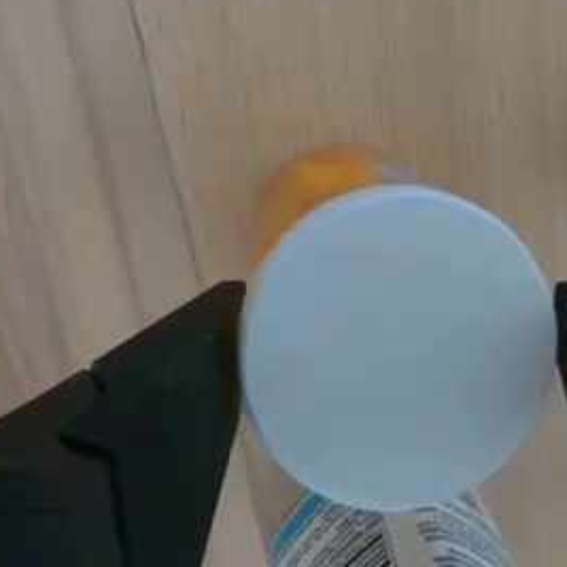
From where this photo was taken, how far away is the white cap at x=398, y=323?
8.9cm.
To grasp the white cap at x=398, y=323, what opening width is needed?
4.1cm.
